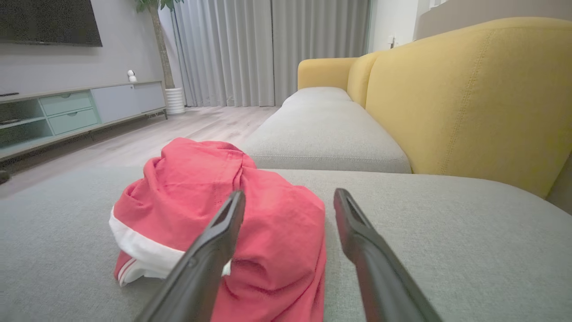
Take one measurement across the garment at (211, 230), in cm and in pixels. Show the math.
Actual size ~ 20.4 cm
Endpoints: (109, 225), (325, 236)
Size in the image = sqrt((325 - 109)**2 + (236 - 225)**2) = 216 px
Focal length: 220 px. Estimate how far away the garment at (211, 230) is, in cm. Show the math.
Depth = focal length * actual size / size in the image = 220 * 20.4 / 216 = 20.8 cm
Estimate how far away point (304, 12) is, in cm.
326.4
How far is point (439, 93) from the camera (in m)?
0.563
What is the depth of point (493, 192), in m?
0.376
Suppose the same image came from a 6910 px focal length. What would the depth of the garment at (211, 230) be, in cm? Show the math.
Depth = focal length * actual size / size in the image = 6910 * 20.4 / 216 = 652.6 cm
